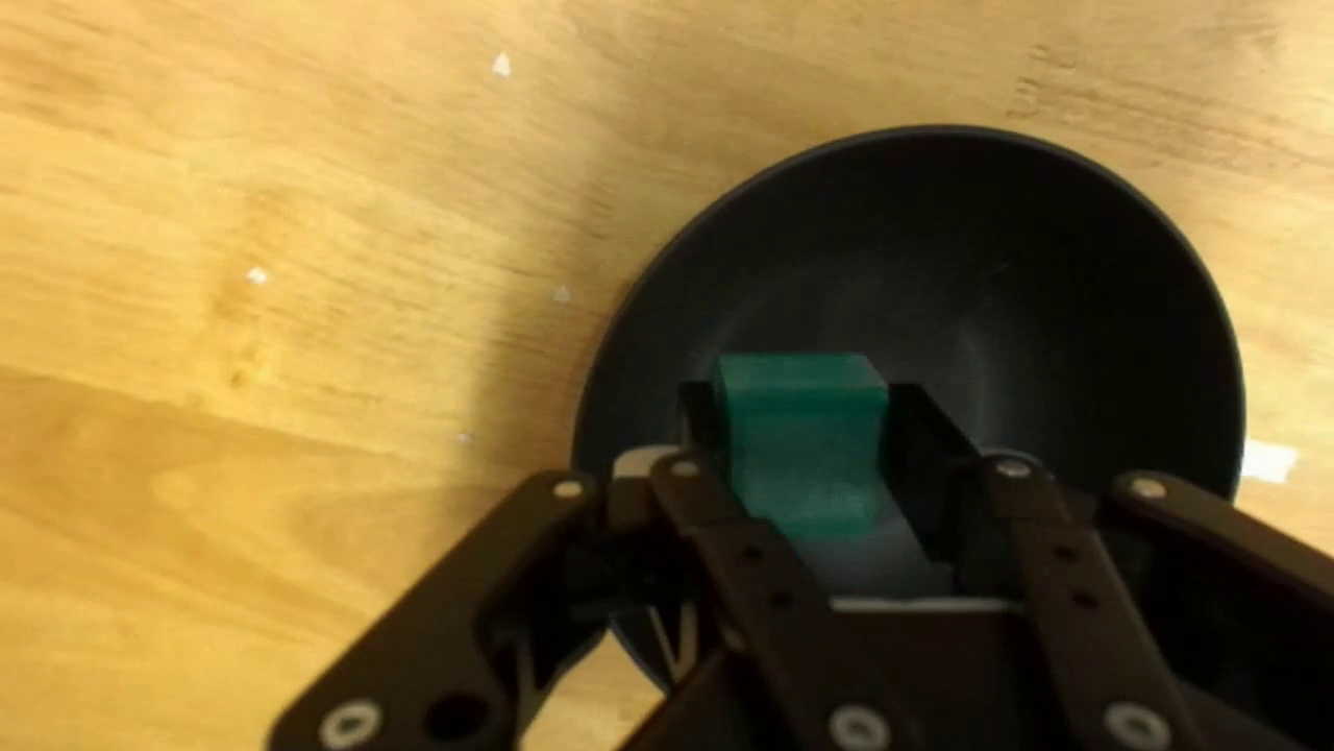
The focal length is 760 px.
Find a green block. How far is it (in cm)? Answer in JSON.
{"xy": [804, 403], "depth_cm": 15.7}
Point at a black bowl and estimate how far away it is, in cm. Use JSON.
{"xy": [942, 248], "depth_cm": 23.0}
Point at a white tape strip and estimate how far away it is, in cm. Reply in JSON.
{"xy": [1266, 457], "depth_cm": 26.3}
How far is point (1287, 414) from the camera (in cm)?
26.0
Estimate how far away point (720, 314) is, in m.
0.24
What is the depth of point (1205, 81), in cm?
23.8
